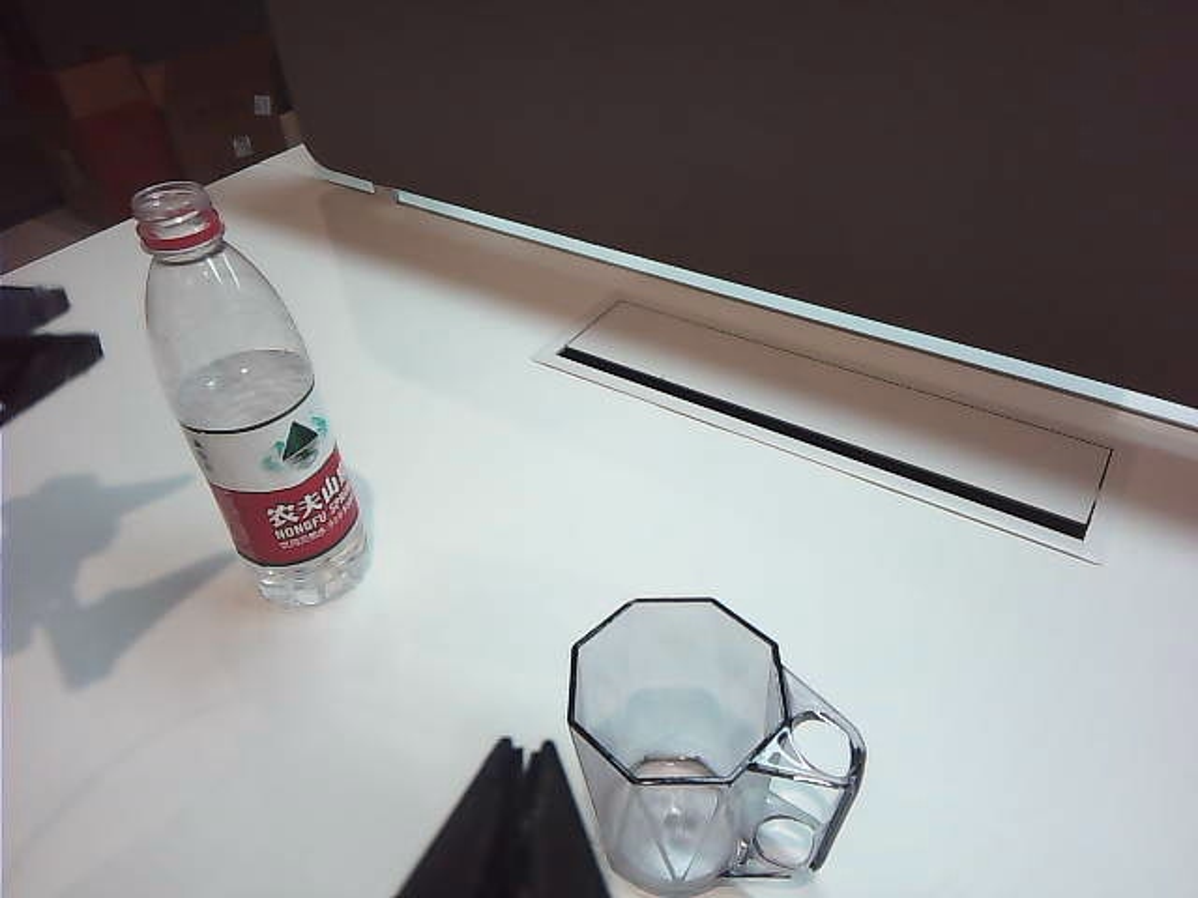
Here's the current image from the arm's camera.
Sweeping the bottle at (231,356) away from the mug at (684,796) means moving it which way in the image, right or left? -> left
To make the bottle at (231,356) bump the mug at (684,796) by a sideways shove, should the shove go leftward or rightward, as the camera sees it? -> rightward
